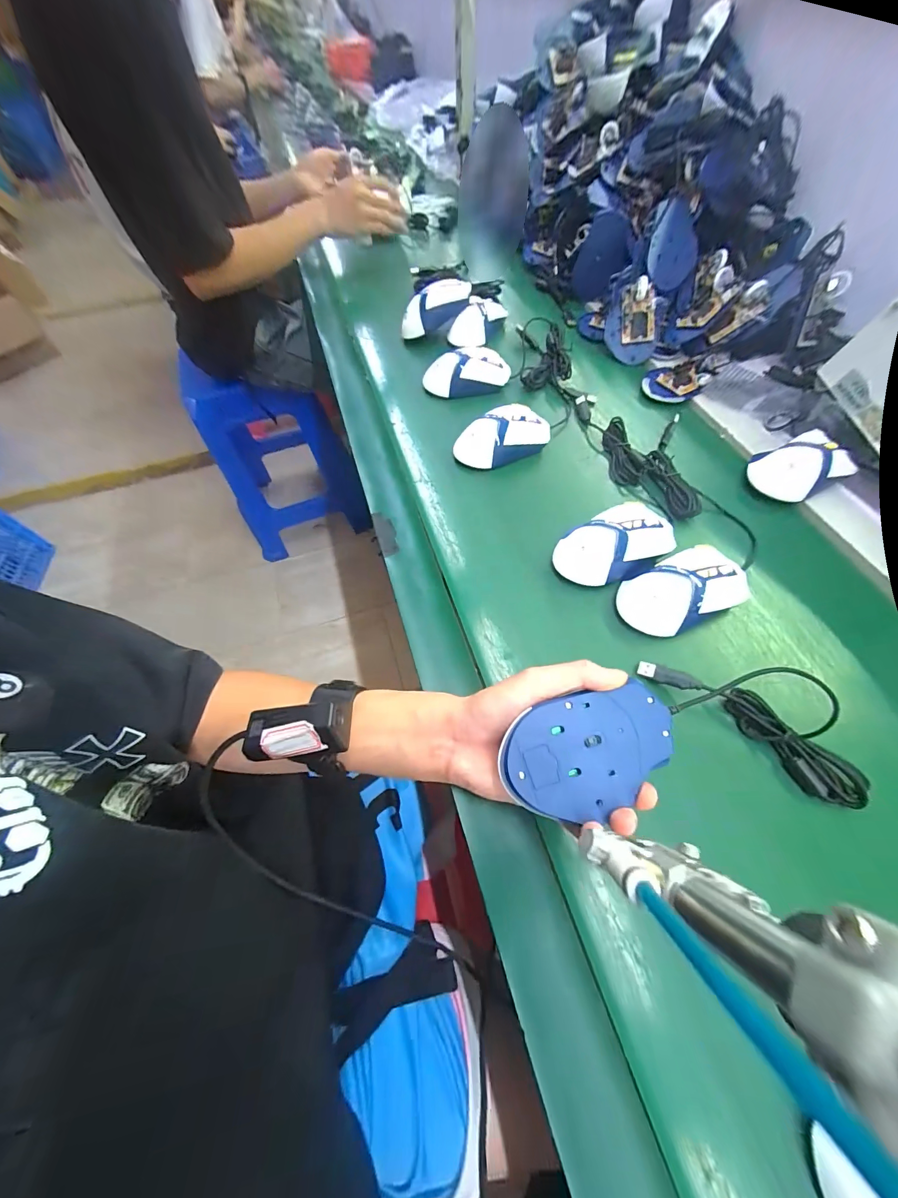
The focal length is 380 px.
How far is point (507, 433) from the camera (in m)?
0.450
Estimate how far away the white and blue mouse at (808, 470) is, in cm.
43.3
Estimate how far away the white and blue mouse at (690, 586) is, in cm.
35.5
